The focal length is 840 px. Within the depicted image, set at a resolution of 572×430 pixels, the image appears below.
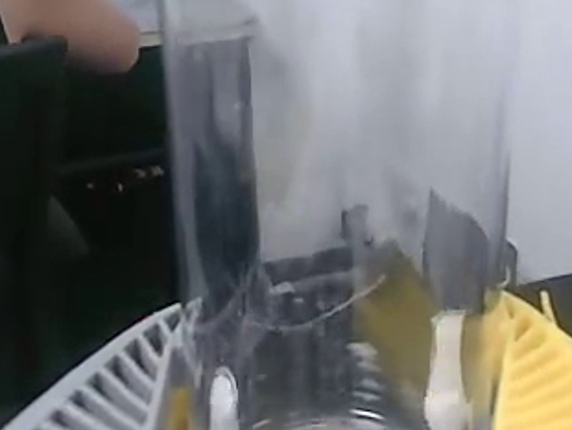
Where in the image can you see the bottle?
[342,95]

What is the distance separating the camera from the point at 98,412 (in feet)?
0.435

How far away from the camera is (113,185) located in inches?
66.25

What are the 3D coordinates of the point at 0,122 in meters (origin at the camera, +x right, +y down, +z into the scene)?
(-0.238, -0.078, 0.707)

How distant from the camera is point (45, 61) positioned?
726mm

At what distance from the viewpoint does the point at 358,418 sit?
140mm

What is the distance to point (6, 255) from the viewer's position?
2.478ft

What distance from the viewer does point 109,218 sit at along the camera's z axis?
1.709 m

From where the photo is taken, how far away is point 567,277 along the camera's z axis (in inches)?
24.24

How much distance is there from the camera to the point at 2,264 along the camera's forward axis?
2.407 ft
